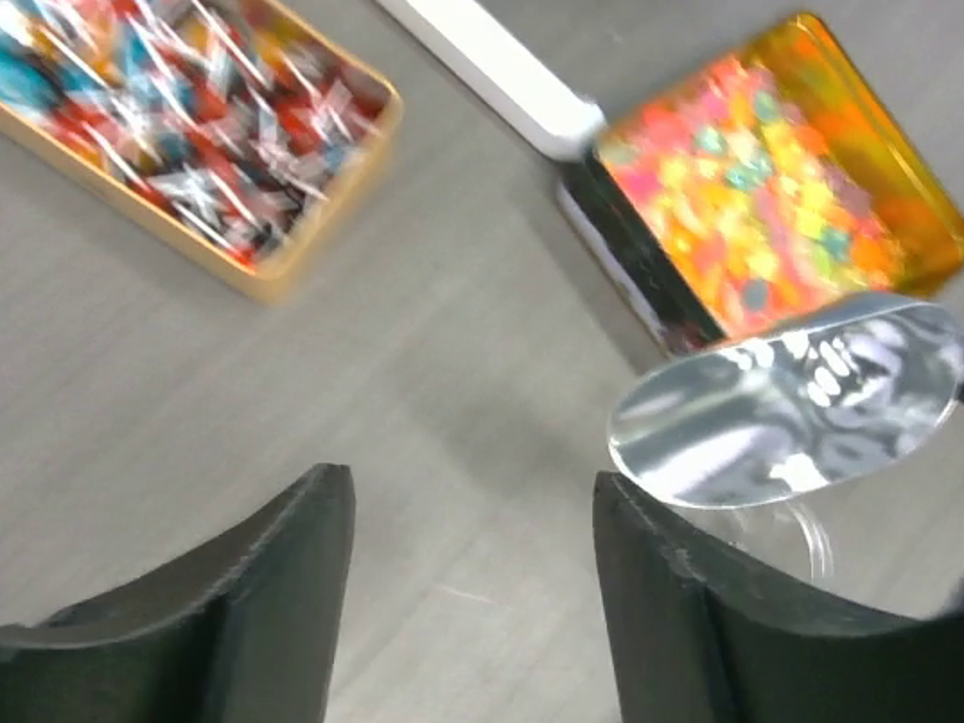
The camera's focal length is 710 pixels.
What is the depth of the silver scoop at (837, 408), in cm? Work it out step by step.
Real size ≈ 5.5 cm
Edges: (817, 310), (852, 477)
Size in pixels = √((852 - 817)² + (477 - 310)²) = 171 px
Depth = focal length × real size / size in pixels = 710 × 5.5 / 171 = 22.8 cm
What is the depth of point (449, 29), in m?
0.37
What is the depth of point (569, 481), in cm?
36.8
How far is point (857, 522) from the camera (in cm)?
39.9
